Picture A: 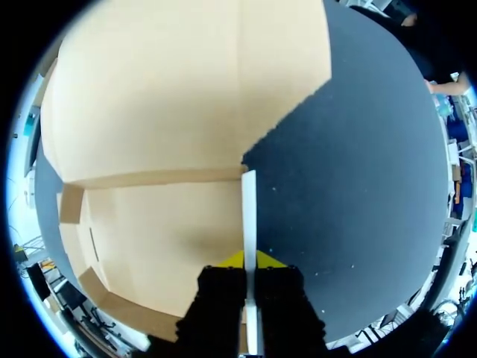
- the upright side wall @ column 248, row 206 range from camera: 83 mm
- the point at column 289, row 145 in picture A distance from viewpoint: 108 mm
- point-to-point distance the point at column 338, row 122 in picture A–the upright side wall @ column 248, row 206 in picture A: 104 mm
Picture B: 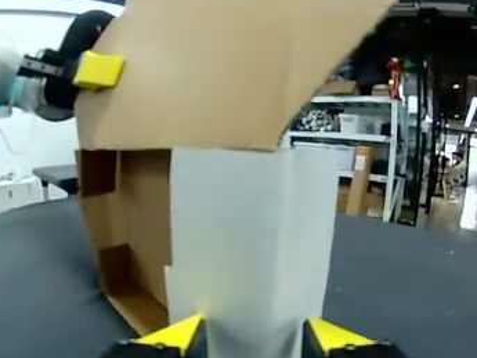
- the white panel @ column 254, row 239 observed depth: 89 mm
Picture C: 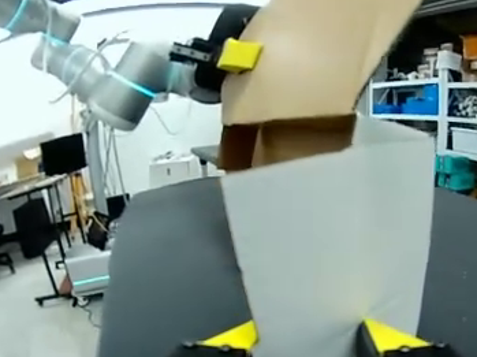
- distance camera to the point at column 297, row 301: 82 mm
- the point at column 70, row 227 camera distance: 2626 mm
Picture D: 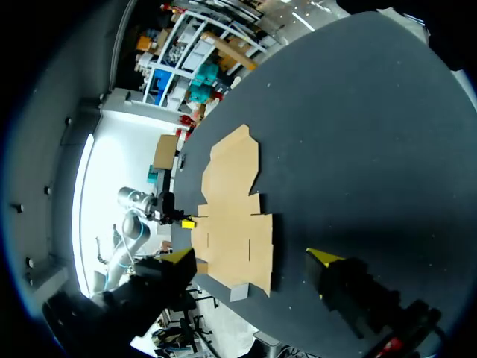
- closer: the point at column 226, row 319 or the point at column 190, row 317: the point at column 226, row 319
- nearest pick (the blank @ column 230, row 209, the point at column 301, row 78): the point at column 301, row 78
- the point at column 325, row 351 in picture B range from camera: 74 mm
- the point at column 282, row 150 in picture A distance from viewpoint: 108 mm
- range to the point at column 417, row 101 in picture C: 2649 mm
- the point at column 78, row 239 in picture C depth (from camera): 2475 mm
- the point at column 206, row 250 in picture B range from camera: 98 mm
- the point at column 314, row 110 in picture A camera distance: 107 mm
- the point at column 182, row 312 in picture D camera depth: 2545 mm
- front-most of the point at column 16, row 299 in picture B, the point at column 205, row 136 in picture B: the point at column 205, row 136 in picture B
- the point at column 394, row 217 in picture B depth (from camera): 2564 mm
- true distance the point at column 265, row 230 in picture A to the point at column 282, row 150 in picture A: 59 mm
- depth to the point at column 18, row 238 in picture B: 373 mm
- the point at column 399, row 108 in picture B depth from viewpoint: 2292 mm
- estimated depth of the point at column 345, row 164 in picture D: 175 mm
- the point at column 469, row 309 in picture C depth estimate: 158 mm
